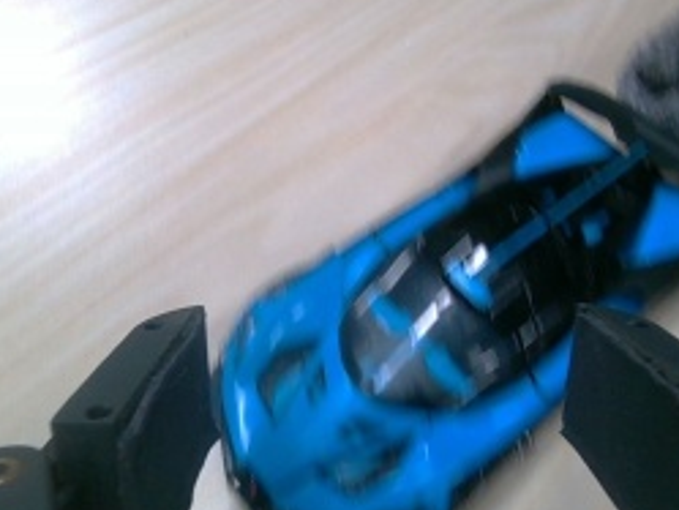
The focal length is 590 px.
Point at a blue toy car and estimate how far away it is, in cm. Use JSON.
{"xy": [394, 355], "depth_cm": 13.3}
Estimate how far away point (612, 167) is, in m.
0.16
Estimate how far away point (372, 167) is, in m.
0.20
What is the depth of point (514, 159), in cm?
16.2
